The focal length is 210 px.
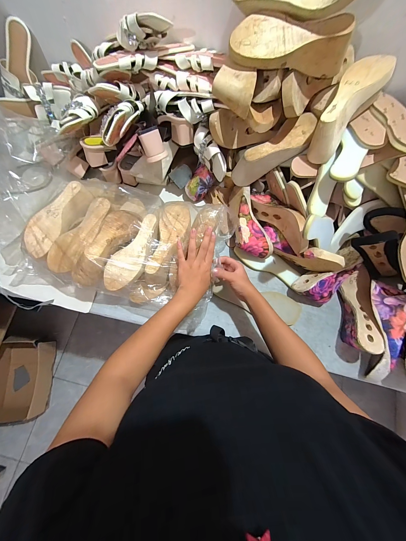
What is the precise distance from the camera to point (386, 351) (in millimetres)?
476

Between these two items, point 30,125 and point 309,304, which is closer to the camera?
point 309,304

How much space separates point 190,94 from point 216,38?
0.680ft

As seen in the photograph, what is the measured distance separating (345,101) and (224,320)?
0.55 meters

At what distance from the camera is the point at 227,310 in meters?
0.57

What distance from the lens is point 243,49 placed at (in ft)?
1.29

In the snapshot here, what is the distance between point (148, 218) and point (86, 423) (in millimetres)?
405

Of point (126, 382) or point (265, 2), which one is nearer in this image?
point (126, 382)

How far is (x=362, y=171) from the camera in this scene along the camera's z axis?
0.48 m

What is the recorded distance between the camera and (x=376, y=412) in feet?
4.06

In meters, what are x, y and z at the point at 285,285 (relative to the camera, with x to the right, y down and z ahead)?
(0.234, 0.044, 0.596)

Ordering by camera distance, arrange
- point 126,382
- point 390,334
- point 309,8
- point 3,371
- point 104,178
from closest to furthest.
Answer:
point 126,382 < point 309,8 < point 390,334 < point 104,178 < point 3,371

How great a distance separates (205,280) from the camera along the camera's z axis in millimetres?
471

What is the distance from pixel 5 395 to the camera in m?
1.18

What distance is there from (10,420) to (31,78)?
64.42 inches

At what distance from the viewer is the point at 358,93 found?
42.9 cm

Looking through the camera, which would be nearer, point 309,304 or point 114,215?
point 114,215

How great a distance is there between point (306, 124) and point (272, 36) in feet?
0.62

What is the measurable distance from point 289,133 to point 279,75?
4.50 inches

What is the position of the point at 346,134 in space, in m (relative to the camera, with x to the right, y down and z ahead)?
(0.328, -0.311, 0.484)

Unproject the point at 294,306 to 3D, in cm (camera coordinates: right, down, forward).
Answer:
(24.9, 9.9, 57.3)

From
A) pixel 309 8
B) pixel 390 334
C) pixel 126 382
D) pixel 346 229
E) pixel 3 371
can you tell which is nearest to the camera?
pixel 126 382

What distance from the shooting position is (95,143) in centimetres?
56.6
